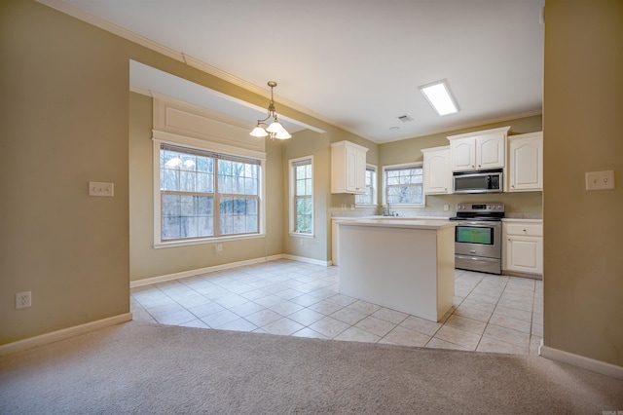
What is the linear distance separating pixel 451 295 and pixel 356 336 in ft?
4.38

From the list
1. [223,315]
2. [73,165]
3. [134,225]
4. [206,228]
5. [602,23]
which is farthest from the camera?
[206,228]

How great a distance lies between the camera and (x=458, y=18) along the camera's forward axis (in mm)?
2160

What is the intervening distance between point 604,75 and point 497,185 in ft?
9.66

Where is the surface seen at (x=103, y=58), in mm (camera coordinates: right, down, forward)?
(-1854, -1325, 2242)

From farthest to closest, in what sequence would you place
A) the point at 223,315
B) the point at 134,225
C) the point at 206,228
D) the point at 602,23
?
the point at 206,228, the point at 134,225, the point at 223,315, the point at 602,23

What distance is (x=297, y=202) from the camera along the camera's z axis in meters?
5.30

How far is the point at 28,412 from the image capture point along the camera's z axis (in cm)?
131

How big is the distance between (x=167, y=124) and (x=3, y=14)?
189cm

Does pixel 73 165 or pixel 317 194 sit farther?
pixel 317 194

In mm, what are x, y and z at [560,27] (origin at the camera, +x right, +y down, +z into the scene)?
(1728, -1248, 1746)

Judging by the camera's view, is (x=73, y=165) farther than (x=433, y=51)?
No

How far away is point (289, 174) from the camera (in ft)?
17.5

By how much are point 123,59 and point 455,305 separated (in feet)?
13.8

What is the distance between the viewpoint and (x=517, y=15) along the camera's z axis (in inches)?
83.2

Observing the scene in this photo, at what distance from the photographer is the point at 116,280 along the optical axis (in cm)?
230

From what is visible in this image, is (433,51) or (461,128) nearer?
(433,51)

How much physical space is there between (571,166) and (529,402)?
1511 mm

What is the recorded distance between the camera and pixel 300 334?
2168mm

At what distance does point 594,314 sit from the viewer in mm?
1647

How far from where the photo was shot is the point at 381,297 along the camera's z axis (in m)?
2.81

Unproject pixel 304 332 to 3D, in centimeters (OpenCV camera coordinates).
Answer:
(-6, 110, 220)

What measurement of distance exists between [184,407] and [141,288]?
2.55 meters
